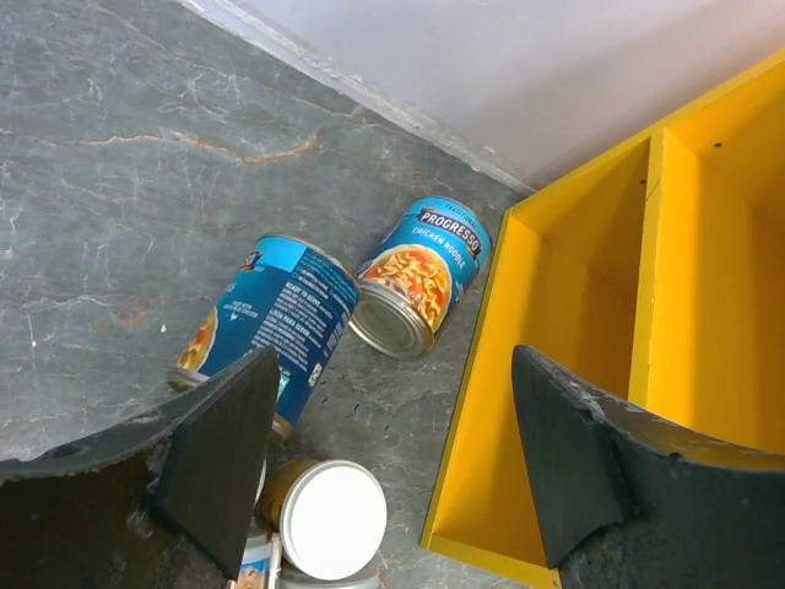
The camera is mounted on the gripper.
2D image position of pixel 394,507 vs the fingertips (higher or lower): lower
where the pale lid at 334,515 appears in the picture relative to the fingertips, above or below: below
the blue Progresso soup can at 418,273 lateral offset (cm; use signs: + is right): +1.7
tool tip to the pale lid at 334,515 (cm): 17.8
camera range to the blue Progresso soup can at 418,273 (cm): 35.0
